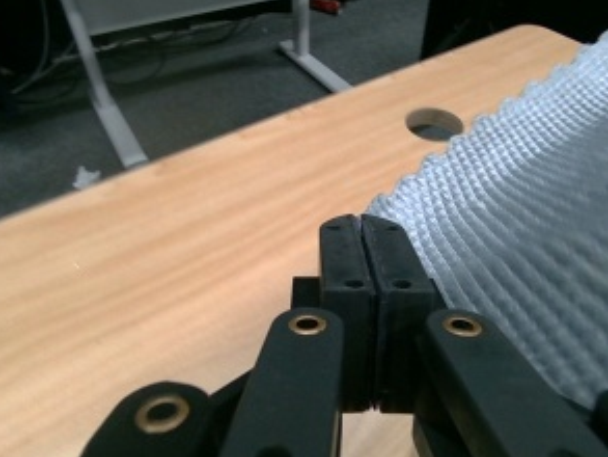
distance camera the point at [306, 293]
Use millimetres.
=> 90 millimetres
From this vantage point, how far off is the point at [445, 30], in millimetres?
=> 1343 millimetres
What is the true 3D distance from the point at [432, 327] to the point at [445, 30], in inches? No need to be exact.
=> 58 inches
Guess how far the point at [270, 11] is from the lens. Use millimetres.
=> 1977 millimetres
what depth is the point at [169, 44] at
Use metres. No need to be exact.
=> 1.81 metres
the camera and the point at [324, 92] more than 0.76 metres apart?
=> yes
